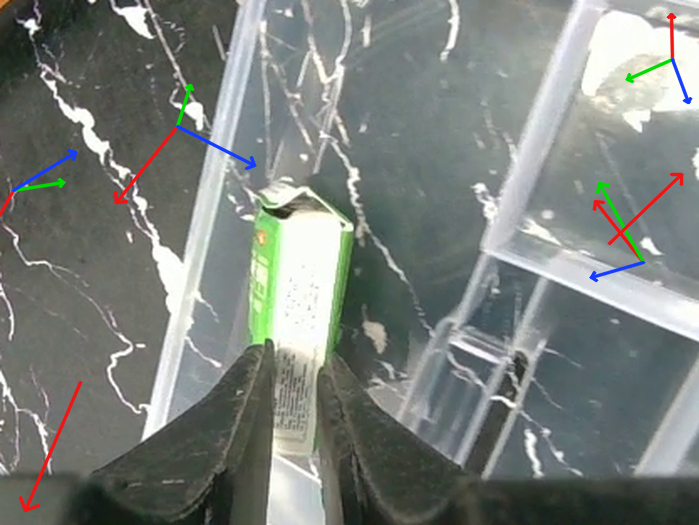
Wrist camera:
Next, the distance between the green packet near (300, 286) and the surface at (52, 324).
13.2cm
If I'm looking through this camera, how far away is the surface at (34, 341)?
23.5cm
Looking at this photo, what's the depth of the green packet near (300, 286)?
14.2cm
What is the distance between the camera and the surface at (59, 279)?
22.4cm
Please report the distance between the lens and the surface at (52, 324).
23.0cm
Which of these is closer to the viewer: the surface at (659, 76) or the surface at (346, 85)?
The surface at (659, 76)
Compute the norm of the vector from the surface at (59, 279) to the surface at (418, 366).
13.2cm
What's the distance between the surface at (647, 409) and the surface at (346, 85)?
10.6cm
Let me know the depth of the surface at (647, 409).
15.3cm
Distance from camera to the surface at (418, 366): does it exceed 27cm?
No
